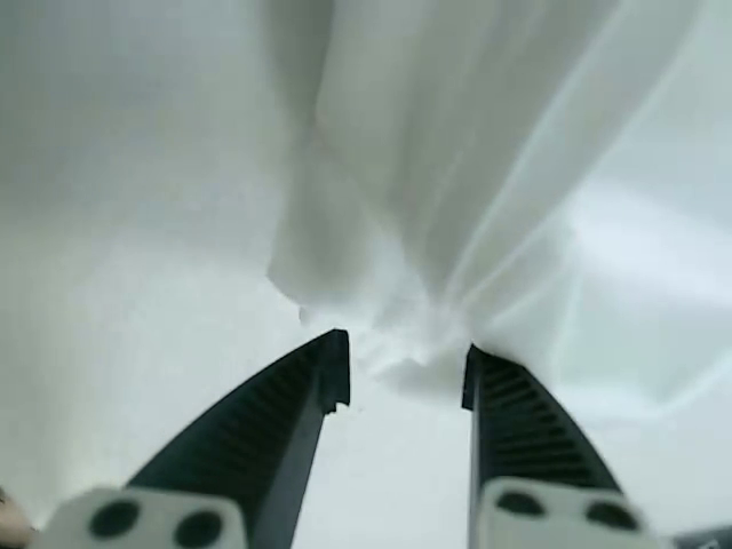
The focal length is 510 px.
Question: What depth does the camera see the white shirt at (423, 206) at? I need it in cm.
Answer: 13.1

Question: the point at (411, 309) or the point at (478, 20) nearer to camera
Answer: point at (478, 20)

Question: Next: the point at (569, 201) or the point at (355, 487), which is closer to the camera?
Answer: point at (569, 201)

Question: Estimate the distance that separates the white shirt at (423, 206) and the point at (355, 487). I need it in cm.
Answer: 10.2

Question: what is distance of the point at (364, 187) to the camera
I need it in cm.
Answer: 13.0

